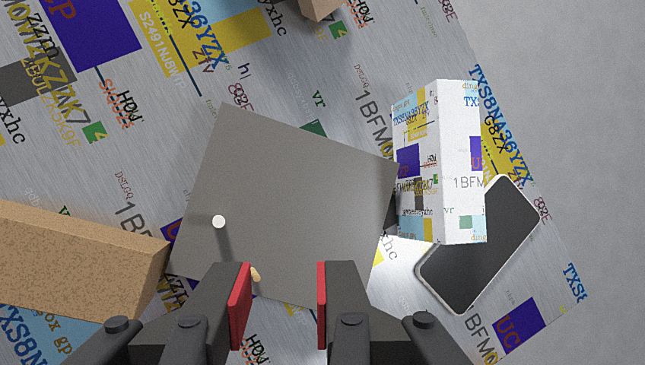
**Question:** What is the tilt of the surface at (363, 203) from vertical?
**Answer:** Around 90°

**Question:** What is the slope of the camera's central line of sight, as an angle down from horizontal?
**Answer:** Around 75°

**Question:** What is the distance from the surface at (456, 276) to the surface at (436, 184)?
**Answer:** Around 14 cm

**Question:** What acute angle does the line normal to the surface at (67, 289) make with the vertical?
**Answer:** Around 0°

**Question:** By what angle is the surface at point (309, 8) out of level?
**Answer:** Around 89°

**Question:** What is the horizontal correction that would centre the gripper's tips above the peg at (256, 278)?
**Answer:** Around 4 cm

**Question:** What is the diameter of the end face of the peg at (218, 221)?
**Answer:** Around 1 cm

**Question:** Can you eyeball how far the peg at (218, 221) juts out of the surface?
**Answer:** Around 3 cm

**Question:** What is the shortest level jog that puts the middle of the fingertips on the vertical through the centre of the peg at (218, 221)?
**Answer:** Around 2 cm

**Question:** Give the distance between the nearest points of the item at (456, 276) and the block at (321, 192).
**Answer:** Around 6 cm

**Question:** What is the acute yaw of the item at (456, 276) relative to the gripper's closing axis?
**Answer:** Around 44°

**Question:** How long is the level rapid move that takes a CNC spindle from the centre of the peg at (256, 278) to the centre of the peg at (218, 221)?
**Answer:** Around 5 cm

